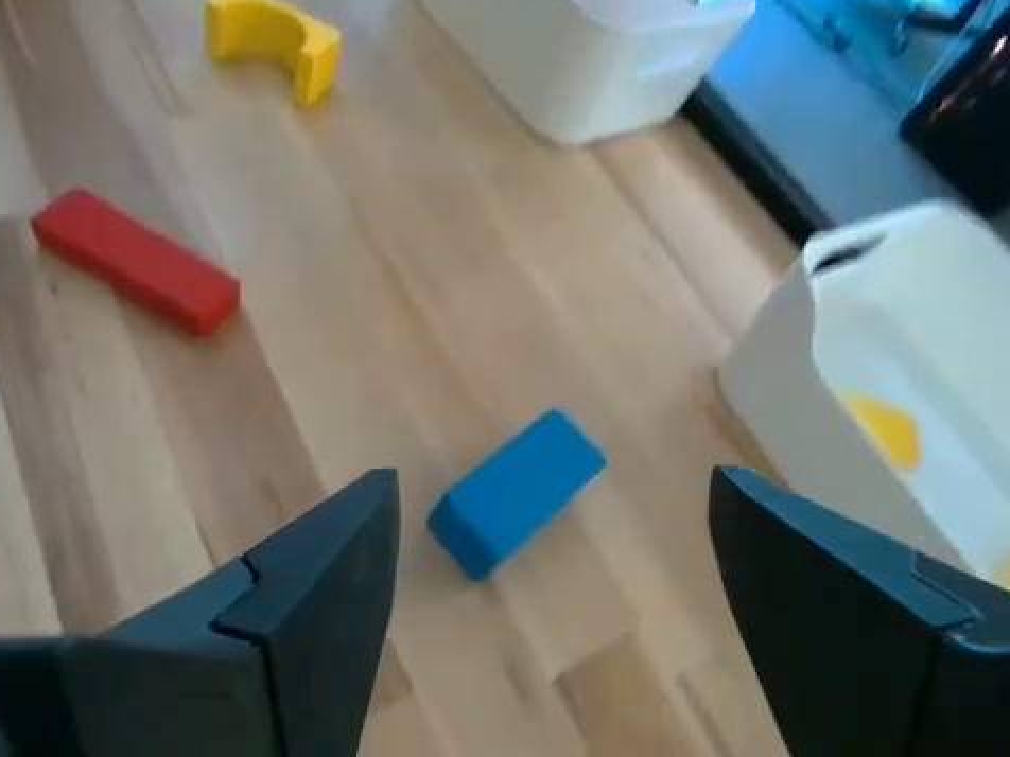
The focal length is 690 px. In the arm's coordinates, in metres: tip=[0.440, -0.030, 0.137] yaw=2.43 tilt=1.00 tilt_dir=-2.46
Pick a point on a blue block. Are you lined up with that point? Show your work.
Blue block: at (495, 509)
Spot straight below the gripper: (414, 681)
Gap right in the picture ≈ 0.019 m
Gap up in the picture ≈ 0.051 m
Picture right, in the arm's axes = (cos(yaw), sin(yaw)) = (cos(2.43), sin(2.43)) = (-0.757, 0.653)
Picture up, in the arm's axes = (-sin(yaw), cos(yaw)) = (-0.653, -0.757)
Move = gap right * picture right + gap up * picture up = 0.019 * (-0.757, 0.653) + 0.051 * (-0.653, -0.757) = (-0.048, -0.026) m
New position = tip + move = (0.440, -0.030) + (-0.048, -0.026) = (0.392, -0.056) m
Length of the move = sqrt((-0.048)^2 + (-0.026)^2) = 0.055 m
Lined up (within 0.02 m)? 0.055 >= 0.02, so no
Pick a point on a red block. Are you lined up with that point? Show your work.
Red block: at (85, 230)
Spot straight below the gripper: (414, 681)
Gap right in the picture ≈ -0.141 m
Gap up in the picture ≈ 0.150 m
Picture right, in the arm's axes = (cos(yaw), sin(yaw)) = (cos(2.43), sin(2.43)) = (-0.757, 0.653)
Picture up, in the arm's axes = (-sin(yaw), cos(yaw)) = (-0.653, -0.757)
Move = gap right * picture right + gap up * picture up = -0.141 * (-0.757, 0.653) + 0.150 * (-0.653, -0.757) = (0.009, -0.206) m
New position = tip + move = (0.440, -0.030) + (0.009, -0.206) = (0.449, -0.236) m
Length of the move = sqrt(0.009^2 + (-0.206)^2) = 0.206 m
Lined up (within 0.02 m)? 0.206 >= 0.02, so no
